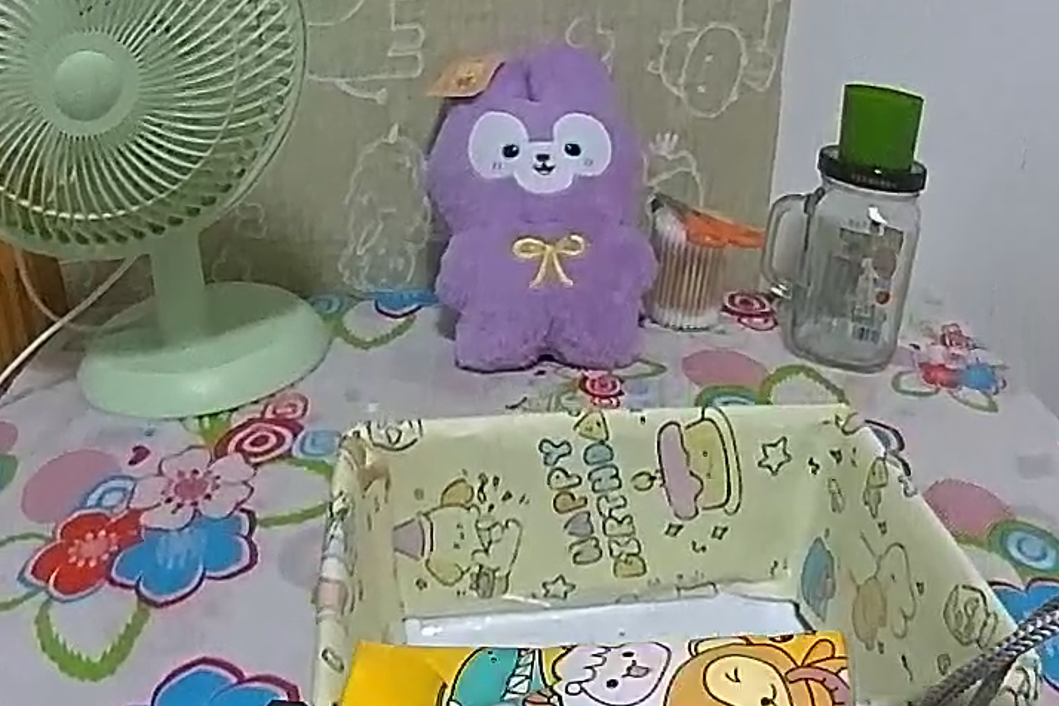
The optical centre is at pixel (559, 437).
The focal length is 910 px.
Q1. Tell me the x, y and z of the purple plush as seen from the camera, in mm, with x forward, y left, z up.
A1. [546, 24, 197]

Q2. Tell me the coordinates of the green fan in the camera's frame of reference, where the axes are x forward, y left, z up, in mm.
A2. [351, 219, 208]

